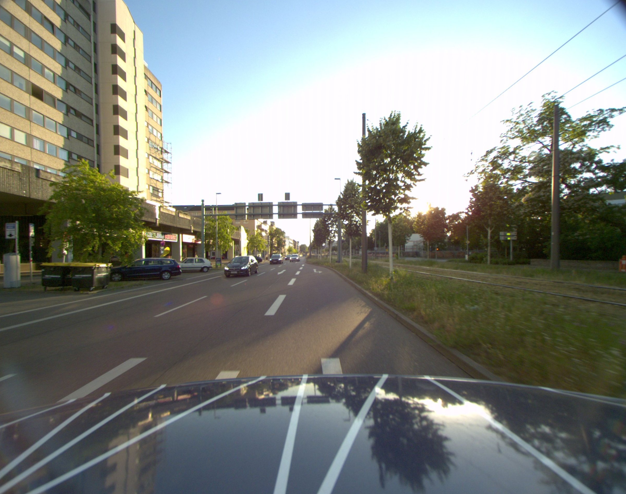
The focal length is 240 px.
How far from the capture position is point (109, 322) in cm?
610

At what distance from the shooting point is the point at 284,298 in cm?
881

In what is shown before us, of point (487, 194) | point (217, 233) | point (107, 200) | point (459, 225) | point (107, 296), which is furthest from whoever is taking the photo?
point (459, 225)

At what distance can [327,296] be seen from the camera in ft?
30.2

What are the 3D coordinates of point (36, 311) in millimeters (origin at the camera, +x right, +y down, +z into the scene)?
(-9512, 2226, 7736)

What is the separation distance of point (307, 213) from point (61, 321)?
23.2 m

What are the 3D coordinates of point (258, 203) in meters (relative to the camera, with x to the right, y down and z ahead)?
(-6.16, -4.82, 26.36)

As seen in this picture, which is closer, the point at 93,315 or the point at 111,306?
the point at 93,315

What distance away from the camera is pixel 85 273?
1038 centimetres

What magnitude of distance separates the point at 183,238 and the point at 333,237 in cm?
2039

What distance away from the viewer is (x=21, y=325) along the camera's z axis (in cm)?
606

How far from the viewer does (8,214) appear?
16521 mm

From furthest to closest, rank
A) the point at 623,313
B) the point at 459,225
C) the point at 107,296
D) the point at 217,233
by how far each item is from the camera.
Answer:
the point at 459,225
the point at 217,233
the point at 107,296
the point at 623,313

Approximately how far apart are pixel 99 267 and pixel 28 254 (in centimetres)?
2304

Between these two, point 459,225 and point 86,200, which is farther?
point 459,225

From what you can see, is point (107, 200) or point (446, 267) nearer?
point (107, 200)

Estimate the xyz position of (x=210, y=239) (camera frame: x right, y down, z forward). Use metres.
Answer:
(-12.24, -0.87, 27.87)

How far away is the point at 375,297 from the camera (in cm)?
803

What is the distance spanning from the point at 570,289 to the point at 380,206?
7731 millimetres

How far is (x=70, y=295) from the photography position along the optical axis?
10.2 m

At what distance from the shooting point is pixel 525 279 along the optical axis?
12661mm

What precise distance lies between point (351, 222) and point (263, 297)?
1197 cm

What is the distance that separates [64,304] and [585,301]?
690 inches
